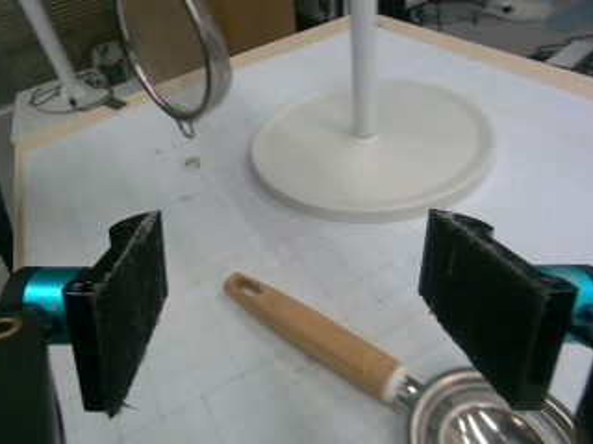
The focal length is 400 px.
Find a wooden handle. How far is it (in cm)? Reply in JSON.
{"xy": [345, 354], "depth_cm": 20.4}
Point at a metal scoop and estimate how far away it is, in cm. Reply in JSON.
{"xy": [460, 413], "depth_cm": 18.1}
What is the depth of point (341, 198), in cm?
30.3
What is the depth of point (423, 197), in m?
0.288
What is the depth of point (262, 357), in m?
0.232
